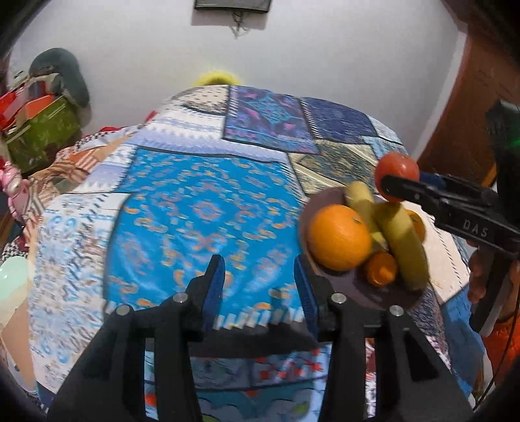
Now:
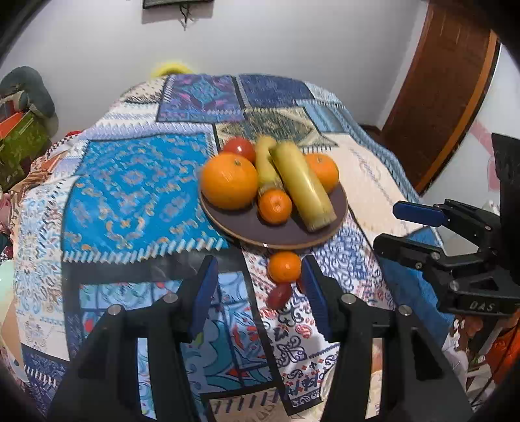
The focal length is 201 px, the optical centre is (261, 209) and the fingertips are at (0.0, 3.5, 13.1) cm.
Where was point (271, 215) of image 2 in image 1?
[383, 280]
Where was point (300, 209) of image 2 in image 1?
[404, 273]
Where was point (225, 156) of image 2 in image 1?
[340, 211]
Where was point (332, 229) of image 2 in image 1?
[421, 292]
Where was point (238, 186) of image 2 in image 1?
[357, 249]
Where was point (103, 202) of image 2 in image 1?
[169, 241]
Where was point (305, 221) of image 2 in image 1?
[406, 285]
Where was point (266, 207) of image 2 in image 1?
[379, 272]
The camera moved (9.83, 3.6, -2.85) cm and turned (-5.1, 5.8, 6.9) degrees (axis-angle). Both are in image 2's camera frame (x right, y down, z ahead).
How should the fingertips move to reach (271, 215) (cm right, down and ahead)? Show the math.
Same point in image 1: (383, 280)
Lens distortion: too large to triangulate
Depth ≈ 21.3 cm
Right of the camera = (x − centre x) × depth ÷ focal length = (271 − 261) × 21.3 ÷ 201 = 1.1 cm
Down from the camera = (y − centre y) × depth ÷ focal length = (215 − 209) × 21.3 ÷ 201 = 0.6 cm
From the fingertips = (right, down, depth) − fingertips = (1.1, 0.6, 21.3) − (0.0, 3.5, 13.1) = (1.1, -2.9, 8.2) cm
Would closing now pinch that exact spot? no
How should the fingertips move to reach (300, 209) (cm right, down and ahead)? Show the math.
Same point in image 1: (404, 273)
Lens distortion: too large to triangulate
Depth ≈ 21.5 cm
Right of the camera = (x − centre x) × depth ÷ focal length = (300 − 261) × 21.5 ÷ 201 = 4.2 cm
Down from the camera = (y − centre y) × depth ÷ focal length = (209 − 209) × 21.5 ÷ 201 = 0.0 cm
From the fingertips = (right, down, depth) − fingertips = (4.2, 0.0, 21.5) − (0.0, 3.5, 13.1) = (4.2, -3.5, 8.4) cm
Would closing now pinch that exact spot? no
